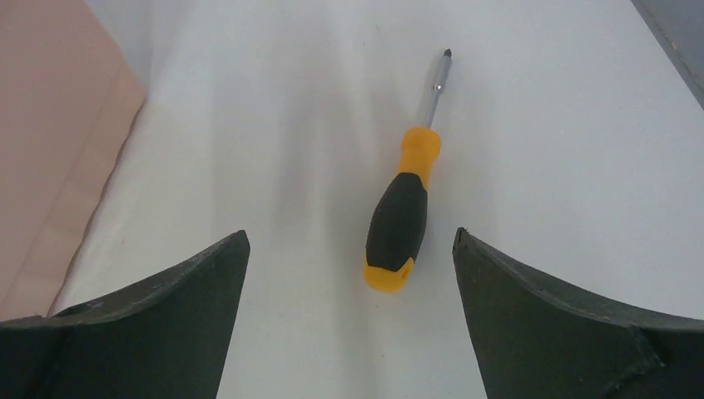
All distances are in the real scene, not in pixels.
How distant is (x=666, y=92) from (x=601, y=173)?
86 millimetres

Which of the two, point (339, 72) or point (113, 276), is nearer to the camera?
point (113, 276)

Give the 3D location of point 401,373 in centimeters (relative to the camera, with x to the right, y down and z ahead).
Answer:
(2.7, 9.4, 19.2)

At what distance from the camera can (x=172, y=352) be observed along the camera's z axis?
0.287ft

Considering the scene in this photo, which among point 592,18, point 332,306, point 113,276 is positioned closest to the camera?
point 332,306

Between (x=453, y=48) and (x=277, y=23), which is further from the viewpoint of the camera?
(x=277, y=23)

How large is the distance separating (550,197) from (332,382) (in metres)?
0.171

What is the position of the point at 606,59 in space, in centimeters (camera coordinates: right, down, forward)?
(18.9, -10.4, 26.2)

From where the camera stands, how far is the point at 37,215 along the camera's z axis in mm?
207

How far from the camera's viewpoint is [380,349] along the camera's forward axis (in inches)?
7.79

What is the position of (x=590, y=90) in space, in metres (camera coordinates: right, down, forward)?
(0.170, -0.078, 0.252)

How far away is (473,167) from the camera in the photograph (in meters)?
0.237

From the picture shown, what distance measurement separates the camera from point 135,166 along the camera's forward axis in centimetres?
26.6

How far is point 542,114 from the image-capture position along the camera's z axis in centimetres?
24.8

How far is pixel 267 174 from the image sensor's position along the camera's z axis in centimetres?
25.1

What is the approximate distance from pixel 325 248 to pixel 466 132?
0.412 ft

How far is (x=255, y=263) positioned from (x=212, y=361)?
116mm

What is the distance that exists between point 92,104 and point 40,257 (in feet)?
0.336

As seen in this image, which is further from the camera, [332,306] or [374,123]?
[374,123]

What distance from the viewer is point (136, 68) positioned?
0.307m

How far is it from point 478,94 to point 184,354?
245 mm

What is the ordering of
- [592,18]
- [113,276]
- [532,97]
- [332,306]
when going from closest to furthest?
1. [332,306]
2. [113,276]
3. [532,97]
4. [592,18]

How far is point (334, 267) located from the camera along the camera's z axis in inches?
8.63
